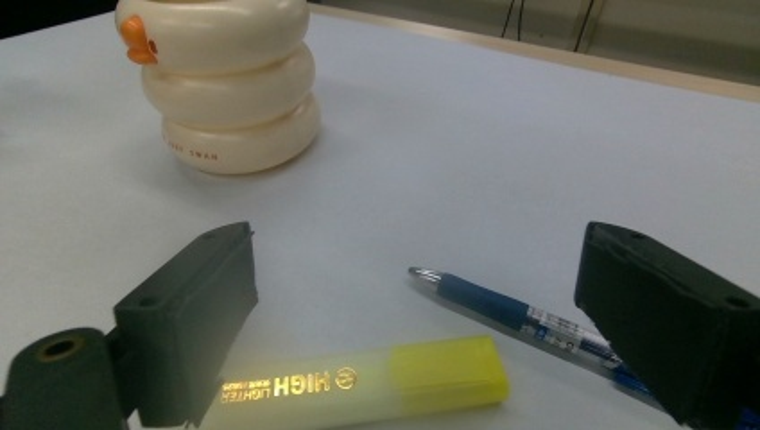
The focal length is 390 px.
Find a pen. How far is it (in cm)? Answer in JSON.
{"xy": [531, 321], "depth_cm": 15.9}
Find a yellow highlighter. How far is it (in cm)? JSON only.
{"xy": [434, 377], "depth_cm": 13.7}
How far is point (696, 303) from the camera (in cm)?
6.4
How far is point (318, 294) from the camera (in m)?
0.180
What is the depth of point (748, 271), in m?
0.188
